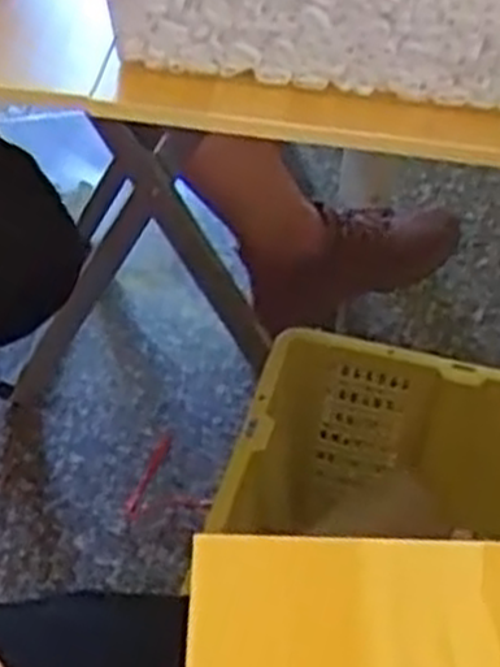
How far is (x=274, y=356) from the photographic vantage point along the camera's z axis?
0.875 m

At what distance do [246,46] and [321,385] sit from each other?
36.5 cm

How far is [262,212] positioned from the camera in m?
1.075

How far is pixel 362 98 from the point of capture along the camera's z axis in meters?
0.598

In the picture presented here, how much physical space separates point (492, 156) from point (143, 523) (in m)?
0.568

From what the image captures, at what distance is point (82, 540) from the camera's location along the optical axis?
100.0 centimetres

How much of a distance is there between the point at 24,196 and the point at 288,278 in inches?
15.99

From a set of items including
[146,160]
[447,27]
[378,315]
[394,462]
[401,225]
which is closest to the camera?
[447,27]

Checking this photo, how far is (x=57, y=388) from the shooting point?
1.095 m

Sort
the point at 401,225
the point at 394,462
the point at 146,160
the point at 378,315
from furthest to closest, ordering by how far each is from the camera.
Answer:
the point at 378,315
the point at 401,225
the point at 394,462
the point at 146,160

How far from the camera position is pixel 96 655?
1.659 ft

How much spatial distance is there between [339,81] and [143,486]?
0.563 m

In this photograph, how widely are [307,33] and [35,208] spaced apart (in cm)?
32.7

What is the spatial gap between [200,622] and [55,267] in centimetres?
47.6

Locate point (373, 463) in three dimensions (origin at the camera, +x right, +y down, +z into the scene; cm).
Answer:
(10.9, 11.4, 91.7)

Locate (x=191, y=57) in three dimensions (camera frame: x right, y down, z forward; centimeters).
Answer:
(-3.5, -16.3, 59.5)

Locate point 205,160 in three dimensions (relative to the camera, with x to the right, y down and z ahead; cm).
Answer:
(-4.6, -18.0, 105.2)

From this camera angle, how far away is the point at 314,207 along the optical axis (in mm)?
1046

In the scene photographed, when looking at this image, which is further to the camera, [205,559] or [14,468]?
[14,468]

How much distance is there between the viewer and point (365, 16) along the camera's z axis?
551 mm

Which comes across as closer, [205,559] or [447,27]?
[205,559]

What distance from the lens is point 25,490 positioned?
3.416 ft

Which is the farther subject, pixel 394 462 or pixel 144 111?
pixel 394 462
